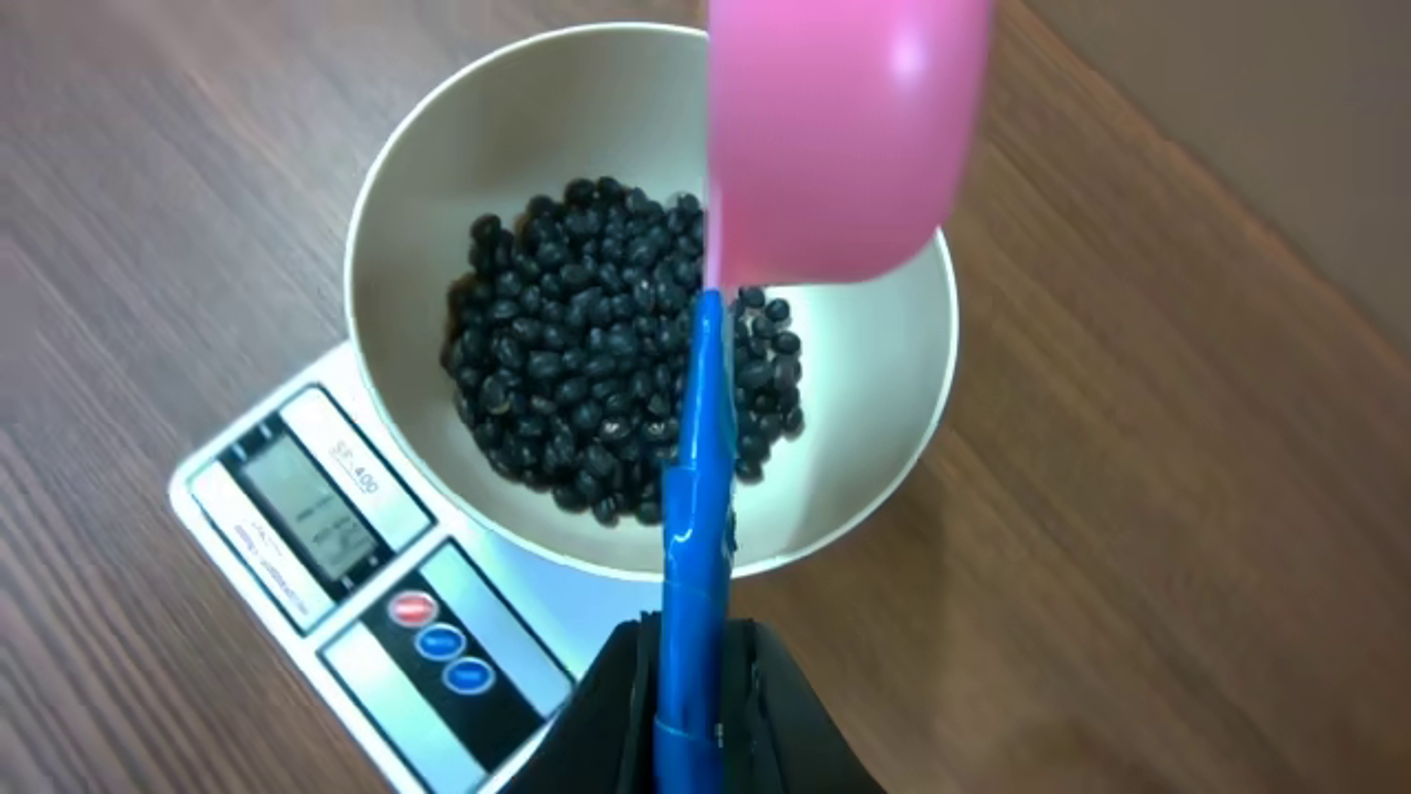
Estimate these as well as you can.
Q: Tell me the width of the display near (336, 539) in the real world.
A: 1.9 cm.
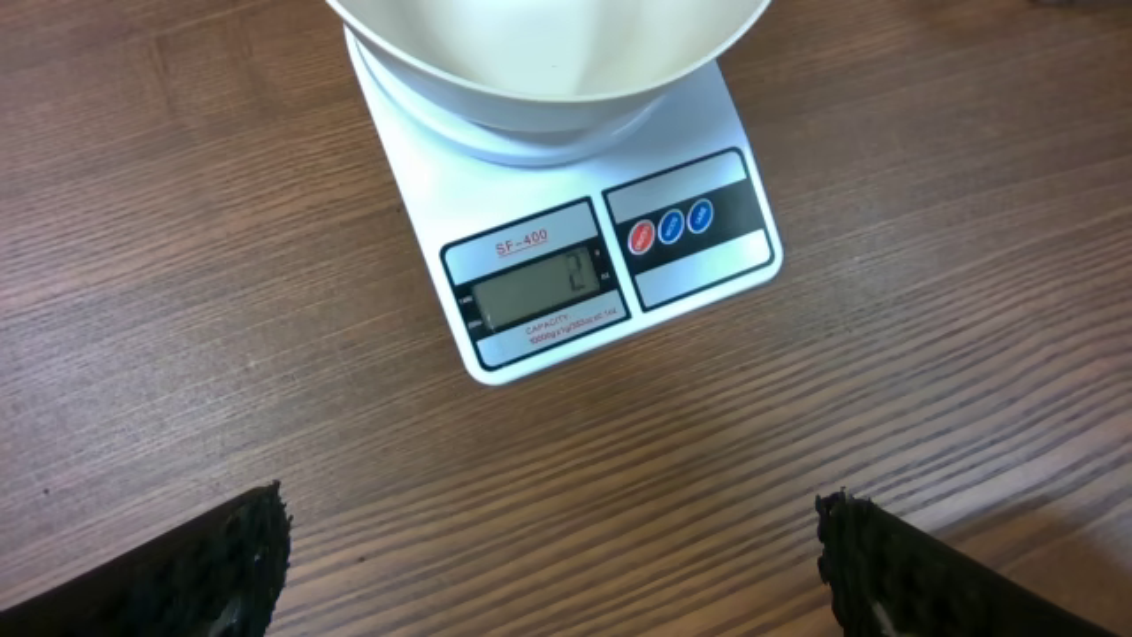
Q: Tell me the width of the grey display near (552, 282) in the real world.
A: 1.9 cm.
